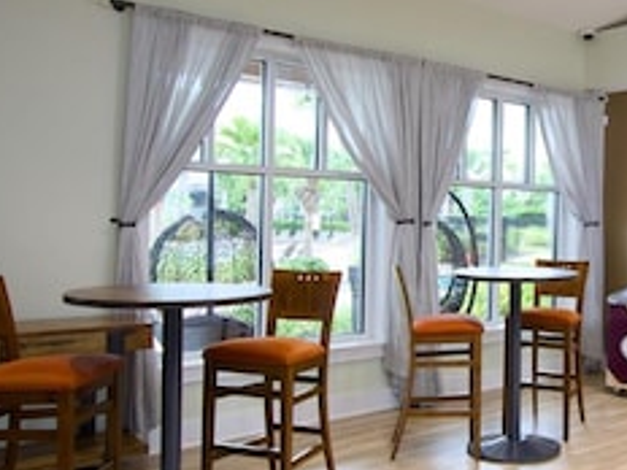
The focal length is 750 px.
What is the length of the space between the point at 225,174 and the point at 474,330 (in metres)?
1.70

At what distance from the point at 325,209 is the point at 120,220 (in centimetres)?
127

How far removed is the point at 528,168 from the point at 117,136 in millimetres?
3107

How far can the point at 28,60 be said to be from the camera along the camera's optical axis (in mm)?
4079

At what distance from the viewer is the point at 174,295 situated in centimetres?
307

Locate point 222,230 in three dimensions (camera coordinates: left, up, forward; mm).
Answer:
(463, 25, 4646)

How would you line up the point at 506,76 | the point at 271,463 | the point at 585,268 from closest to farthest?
1. the point at 271,463
2. the point at 585,268
3. the point at 506,76

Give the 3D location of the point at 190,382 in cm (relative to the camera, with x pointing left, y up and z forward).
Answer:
(61, -81, 449)

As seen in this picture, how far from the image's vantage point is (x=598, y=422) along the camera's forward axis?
14.8 ft

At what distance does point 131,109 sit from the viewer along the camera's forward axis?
4210 millimetres

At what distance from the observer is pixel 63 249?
4.16m

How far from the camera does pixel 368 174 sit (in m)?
4.84

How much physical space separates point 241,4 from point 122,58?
0.73 meters

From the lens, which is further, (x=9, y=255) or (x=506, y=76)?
(x=506, y=76)

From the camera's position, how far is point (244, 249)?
4704 millimetres

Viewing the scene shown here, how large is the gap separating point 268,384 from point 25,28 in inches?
81.8

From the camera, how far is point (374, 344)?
502 cm

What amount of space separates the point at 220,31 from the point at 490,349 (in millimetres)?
2917

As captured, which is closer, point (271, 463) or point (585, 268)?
point (271, 463)

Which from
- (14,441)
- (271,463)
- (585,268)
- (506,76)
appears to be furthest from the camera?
(506,76)

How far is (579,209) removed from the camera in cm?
582

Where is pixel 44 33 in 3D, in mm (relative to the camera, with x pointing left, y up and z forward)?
(1210, 969, 4105)
